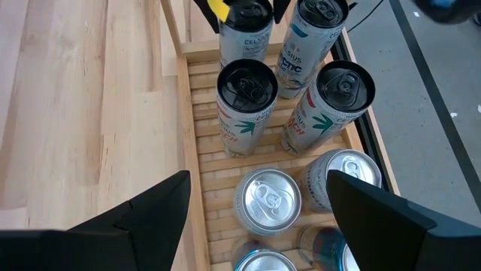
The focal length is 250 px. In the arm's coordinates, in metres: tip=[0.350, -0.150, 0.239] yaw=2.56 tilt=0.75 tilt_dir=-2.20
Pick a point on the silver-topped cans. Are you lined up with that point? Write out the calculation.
Silver-topped cans: pixel (267, 199)
Where the gripper would land if lowered straight down: (243, 208)
Gap right in the image ≈ 0.023 m
Gap up in the image ≈ 0.008 m
Image right, in the arm's axes = (cos(yaw), sin(yaw)) = (cos(2.56), sin(2.56)) = (-0.836, 0.549)
Image up, in the arm's axes = (-sin(yaw), cos(yaw)) = (-0.549, -0.836)
Move = gap right * image right + gap up * image up = 0.023 * (-0.836, 0.549) + 0.008 * (-0.549, -0.836) = (-0.024, 0.006) m
New position = tip + move = (0.350, -0.150) + (-0.024, 0.006) = (0.326, -0.144) m
Distance to move = sqrt((-0.024)^2 + 0.006^2) = 0.025 m
Lined up (within 0.02 m)? 0.025 >= 0.02, so no
